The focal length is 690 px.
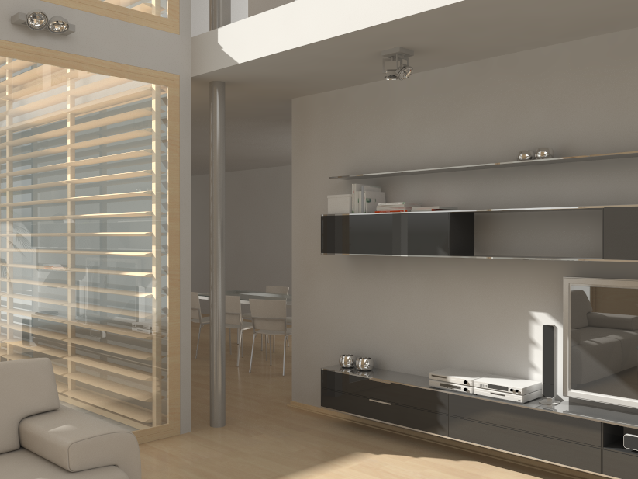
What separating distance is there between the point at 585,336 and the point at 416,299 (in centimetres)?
132

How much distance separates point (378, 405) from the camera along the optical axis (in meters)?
4.98

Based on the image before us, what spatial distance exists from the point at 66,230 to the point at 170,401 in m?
1.50

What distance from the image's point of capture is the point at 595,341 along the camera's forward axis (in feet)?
13.4

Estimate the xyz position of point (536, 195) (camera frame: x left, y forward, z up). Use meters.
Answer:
(-1.41, 4.44, 0.28)

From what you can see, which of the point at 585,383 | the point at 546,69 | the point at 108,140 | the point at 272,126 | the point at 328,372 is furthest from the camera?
the point at 272,126

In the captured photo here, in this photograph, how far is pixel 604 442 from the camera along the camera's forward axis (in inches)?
152

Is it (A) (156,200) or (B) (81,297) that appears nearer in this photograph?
(B) (81,297)

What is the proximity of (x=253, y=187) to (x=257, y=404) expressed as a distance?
670cm

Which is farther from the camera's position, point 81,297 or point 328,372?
point 328,372

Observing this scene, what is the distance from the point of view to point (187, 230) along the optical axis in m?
5.21

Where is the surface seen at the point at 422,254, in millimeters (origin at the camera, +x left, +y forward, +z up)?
(-710, 4700, -101)

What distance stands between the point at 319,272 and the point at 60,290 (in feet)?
7.04

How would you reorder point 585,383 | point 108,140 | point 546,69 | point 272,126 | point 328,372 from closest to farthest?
1. point 585,383
2. point 546,69
3. point 108,140
4. point 328,372
5. point 272,126

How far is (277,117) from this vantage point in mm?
7000

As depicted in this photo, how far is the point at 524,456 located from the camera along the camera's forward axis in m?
4.17

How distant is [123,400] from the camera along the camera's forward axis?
15.9ft

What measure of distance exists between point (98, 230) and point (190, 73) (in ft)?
4.63

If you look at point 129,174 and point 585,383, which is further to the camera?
point 129,174

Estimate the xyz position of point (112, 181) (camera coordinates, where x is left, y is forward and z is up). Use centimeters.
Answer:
(143, 478, 40)

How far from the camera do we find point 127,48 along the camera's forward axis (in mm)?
4854

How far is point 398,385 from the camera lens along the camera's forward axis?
15.9 feet

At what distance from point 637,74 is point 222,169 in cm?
298
